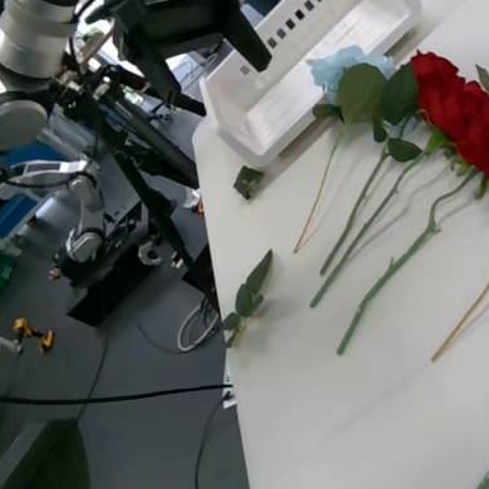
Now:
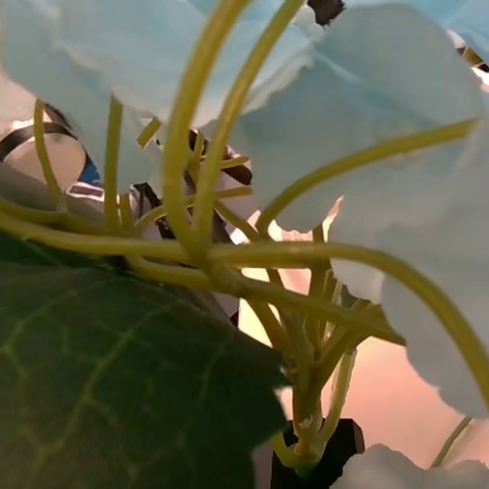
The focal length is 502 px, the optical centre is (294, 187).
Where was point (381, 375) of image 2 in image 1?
[309, 190]
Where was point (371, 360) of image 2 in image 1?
[301, 183]
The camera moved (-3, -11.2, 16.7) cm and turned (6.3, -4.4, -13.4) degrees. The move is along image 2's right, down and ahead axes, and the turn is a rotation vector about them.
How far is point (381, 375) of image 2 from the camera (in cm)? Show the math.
In image 1: (309, 190)
Lens distortion: small
Corrected for the turn = (309, 190) rotated by (-6.3, 4.4, 13.4) degrees = (340, 253)
Shift in y = 253 - 375 = -122 px
Pixels from centre = 253 - 187 = 66 px
Depth = (focal length * move down - pixels from centre * move ahead) / shift = (502 * (-11.2) - 66 * 16.7) / (-122) = (-5622.4 - 1102.2) / (-122) = -6724.6 / (-122) = 55.1 cm
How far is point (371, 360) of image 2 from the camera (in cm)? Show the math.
In image 1: (301, 183)
Lens distortion: small
Corrected for the turn = (301, 183) rotated by (-6.3, 4.4, 13.4) degrees = (334, 244)
Shift in y = 244 - 360 = -116 px
Pixels from centre = 244 - 187 = 57 px
Depth = (focal length * move down - pixels from centre * move ahead) / shift = (502 * (-11.2) - 57 * 16.7) / (-116) = (-5622.4 - 951.9) / (-116) = -6574.3 / (-116) = 56.7 cm
